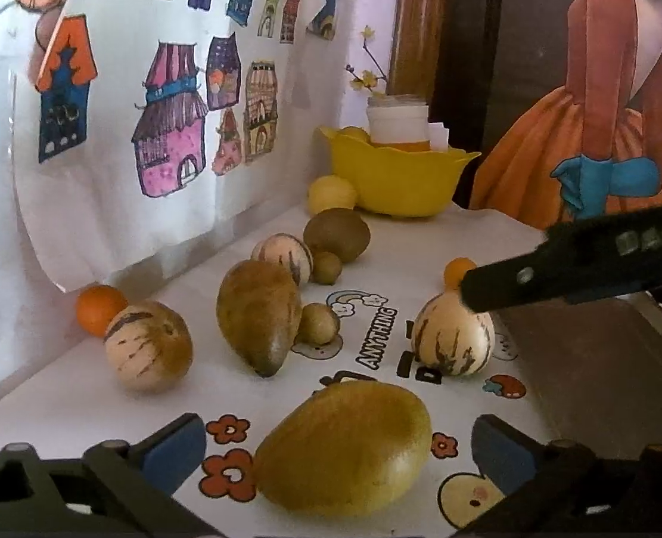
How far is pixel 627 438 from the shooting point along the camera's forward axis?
0.722 ft

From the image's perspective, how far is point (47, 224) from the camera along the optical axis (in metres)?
0.20

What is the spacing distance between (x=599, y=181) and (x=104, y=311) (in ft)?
3.06

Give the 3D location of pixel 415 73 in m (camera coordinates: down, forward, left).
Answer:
(-0.317, 0.655, -0.132)

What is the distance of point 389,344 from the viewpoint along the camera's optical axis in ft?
0.99

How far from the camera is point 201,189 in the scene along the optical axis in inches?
13.64

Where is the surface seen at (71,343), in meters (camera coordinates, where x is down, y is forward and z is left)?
(0.044, 0.245, 0.166)

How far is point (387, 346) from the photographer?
0.30m

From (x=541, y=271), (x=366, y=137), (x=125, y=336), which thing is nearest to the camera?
(x=541, y=271)

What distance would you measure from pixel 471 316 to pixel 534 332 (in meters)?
0.12

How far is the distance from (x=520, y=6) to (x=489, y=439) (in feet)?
3.04

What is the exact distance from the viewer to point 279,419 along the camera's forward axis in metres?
0.22

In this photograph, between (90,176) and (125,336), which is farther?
(90,176)

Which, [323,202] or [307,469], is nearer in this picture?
[307,469]

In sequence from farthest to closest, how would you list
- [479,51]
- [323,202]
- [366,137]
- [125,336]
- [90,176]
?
[479,51], [366,137], [323,202], [90,176], [125,336]

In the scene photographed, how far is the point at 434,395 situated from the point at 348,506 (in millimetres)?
119

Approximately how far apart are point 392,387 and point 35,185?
0.684 feet

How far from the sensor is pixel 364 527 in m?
0.16

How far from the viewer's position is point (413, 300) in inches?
14.71

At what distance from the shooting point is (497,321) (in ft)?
1.15

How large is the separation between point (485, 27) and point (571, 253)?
0.85m

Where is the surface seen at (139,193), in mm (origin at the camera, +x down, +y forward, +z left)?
(-54, 280, 131)
